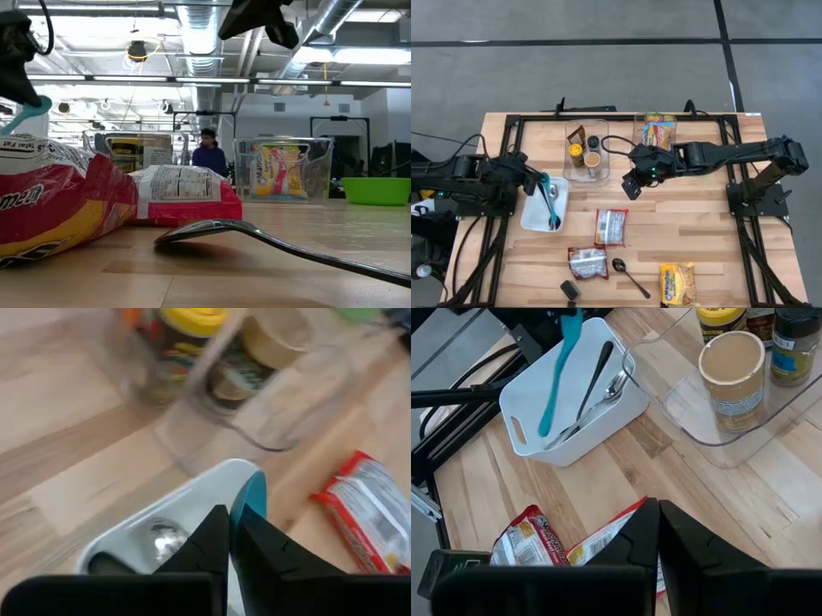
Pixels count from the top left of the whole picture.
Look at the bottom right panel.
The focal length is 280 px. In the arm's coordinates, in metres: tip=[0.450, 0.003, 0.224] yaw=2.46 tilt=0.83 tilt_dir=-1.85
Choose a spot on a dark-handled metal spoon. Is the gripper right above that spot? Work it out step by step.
Dark-handled metal spoon: at (605, 353)
Going straight down, the gripper lands at: (724, 552)
Gap right in the image ≈ -0.136 m
Gap up in the image ≈ 0.289 m
Image right, in the arm's axes = (cos(yaw), sin(yaw)) = (cos(2.46), sin(2.46)) = (-0.777, 0.630)
Image up, in the arm's axes = (-sin(yaw), cos(yaw)) = (-0.630, -0.777)
Move = gap right × image right + gap up × image up = -0.136 × (-0.777, 0.630) + 0.289 × (-0.630, -0.777) = (-0.076, -0.310) m
Goal = tip + move = (0.450, 0.003) + (-0.076, -0.310) = (0.374, -0.307) m
Distance to move = √((-0.076)² + (-0.310)²) = 0.319 m
Lined up (within 0.02 m)? 0.319 ≥ 0.02, so no
